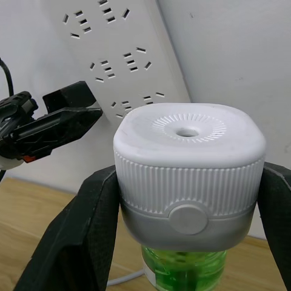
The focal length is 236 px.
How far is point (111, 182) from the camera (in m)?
0.084
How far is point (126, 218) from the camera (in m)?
0.091
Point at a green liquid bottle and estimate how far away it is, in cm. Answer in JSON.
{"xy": [181, 268], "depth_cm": 9.6}
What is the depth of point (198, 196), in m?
0.076
